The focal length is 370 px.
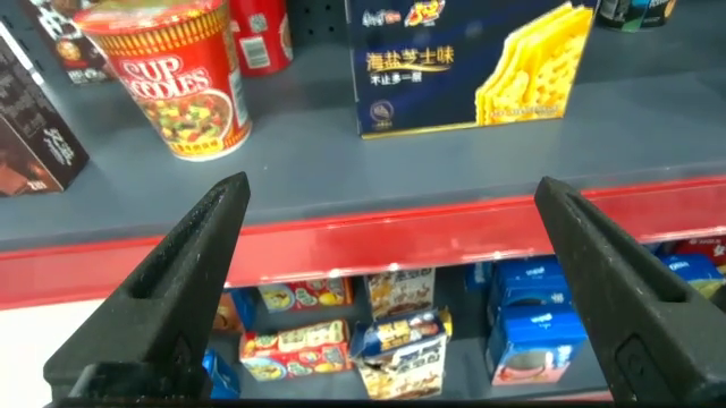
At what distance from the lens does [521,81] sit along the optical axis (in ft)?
0.886

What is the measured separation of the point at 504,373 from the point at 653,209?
0.370m

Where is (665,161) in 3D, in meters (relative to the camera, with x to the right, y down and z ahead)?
(0.209, -0.032, 0.251)

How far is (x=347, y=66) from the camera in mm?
396

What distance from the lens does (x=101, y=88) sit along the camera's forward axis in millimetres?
406

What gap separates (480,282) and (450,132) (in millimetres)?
430

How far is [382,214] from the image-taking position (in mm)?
240

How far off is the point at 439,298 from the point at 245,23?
522mm

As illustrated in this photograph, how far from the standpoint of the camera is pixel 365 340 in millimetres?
451

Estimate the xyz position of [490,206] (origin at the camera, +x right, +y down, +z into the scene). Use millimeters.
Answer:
(82, -1, 238)

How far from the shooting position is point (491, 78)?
26.7 cm

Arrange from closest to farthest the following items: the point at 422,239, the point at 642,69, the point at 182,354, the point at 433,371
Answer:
the point at 182,354 < the point at 422,239 < the point at 642,69 < the point at 433,371

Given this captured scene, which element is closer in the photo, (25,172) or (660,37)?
(25,172)

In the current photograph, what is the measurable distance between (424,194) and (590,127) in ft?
0.503

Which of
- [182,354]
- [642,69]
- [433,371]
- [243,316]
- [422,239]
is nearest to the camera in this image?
[182,354]

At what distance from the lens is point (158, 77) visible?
9.25 inches

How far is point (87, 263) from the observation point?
24.6 centimetres

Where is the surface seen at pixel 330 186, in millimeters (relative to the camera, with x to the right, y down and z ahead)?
(-22, -15, 256)

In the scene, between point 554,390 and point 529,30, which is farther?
point 554,390

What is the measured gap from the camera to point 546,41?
9.88 inches

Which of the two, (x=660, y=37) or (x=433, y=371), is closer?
(x=660, y=37)

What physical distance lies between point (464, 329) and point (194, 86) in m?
0.551

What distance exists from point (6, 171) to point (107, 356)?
11.65 inches
